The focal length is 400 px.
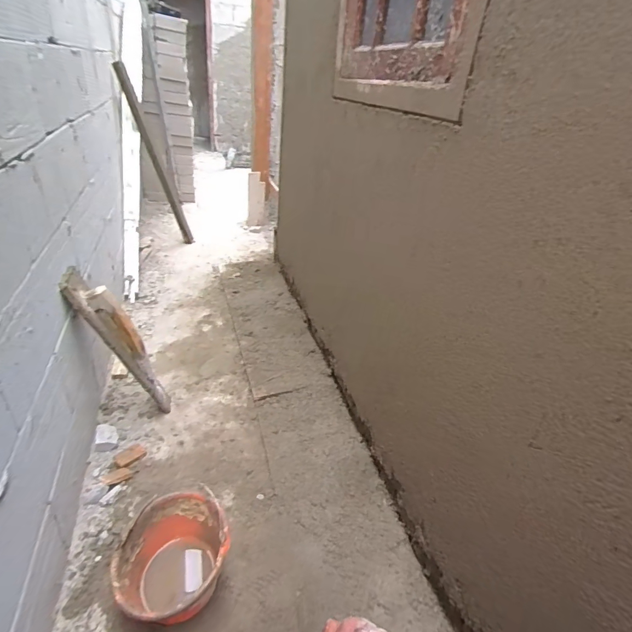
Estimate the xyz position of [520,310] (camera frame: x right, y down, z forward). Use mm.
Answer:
(316, -8, 612)

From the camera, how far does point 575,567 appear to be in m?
0.55

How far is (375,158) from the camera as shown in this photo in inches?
40.68

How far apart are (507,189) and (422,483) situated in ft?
2.18

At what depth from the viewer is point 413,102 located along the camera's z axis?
0.83 meters

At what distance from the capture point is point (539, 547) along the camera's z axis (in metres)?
0.62

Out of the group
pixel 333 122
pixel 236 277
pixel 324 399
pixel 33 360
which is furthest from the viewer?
pixel 236 277

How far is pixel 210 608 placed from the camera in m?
0.88

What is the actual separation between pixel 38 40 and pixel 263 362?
1155 millimetres

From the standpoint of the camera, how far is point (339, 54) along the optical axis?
119.2 centimetres

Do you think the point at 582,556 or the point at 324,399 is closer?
the point at 582,556

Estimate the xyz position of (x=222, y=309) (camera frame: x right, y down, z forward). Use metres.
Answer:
(-0.444, -0.030, 1.883)

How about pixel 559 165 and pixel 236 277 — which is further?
pixel 236 277

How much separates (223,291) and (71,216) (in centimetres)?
100.6

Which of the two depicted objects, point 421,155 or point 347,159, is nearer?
point 421,155

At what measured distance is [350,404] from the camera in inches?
53.68

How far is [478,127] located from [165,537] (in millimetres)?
1070

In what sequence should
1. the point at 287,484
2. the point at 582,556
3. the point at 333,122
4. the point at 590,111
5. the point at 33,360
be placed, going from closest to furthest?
the point at 590,111 < the point at 582,556 < the point at 33,360 < the point at 287,484 < the point at 333,122

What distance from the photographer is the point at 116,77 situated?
2026 mm

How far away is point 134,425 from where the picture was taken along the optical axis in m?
1.25

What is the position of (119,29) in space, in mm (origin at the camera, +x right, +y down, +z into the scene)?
(-1113, -1622, 2243)

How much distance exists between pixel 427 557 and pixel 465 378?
1.525 ft

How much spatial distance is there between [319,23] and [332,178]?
18.90 inches
